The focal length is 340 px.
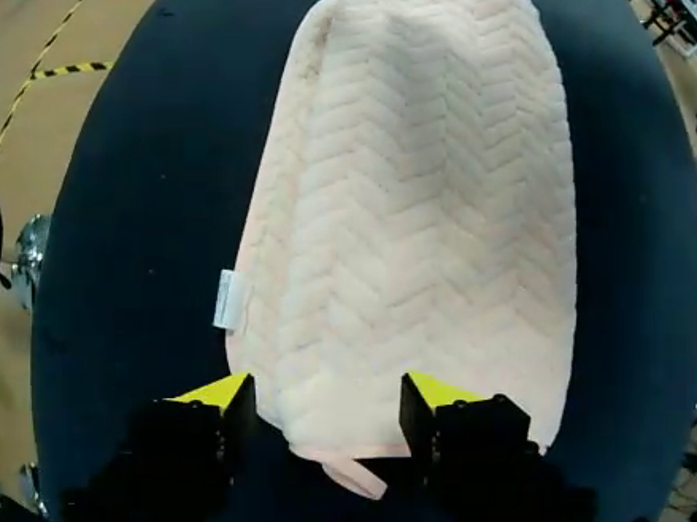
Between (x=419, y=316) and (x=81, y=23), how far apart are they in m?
1.844

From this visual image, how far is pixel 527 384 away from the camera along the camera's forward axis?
0.173m

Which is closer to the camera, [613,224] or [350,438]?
[350,438]

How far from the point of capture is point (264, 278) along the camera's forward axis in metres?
0.168

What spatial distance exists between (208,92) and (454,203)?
6.63 inches

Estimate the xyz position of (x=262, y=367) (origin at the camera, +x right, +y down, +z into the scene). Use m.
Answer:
(-0.043, 0.054, 0.161)

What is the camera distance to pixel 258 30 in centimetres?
19.5

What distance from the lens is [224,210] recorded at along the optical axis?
177 mm

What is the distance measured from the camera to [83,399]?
0.150m

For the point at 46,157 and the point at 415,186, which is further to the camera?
the point at 46,157

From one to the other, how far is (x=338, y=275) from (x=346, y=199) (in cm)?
4.0

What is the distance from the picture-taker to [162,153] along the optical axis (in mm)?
176

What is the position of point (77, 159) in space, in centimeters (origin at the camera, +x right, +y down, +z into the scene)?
(-18.6, -6.9, 16.8)

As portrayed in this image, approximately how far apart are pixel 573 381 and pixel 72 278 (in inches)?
13.57

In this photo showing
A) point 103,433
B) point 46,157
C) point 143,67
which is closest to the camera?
point 103,433

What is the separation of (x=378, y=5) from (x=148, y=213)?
215mm

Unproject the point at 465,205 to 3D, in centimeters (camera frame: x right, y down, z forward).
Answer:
(6.8, -3.1, 18.3)

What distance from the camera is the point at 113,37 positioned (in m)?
0.907

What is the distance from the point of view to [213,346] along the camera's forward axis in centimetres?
16.7

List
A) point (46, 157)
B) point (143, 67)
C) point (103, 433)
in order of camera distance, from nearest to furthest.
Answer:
point (103, 433) < point (143, 67) < point (46, 157)

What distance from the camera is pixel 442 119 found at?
18.7 cm

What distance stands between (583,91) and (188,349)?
1.239 feet
